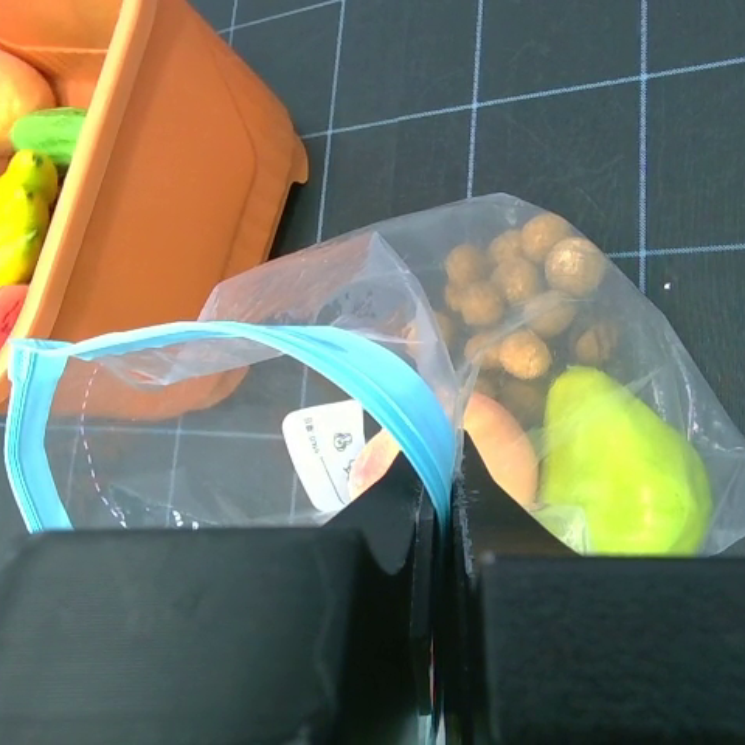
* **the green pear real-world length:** 9 cm
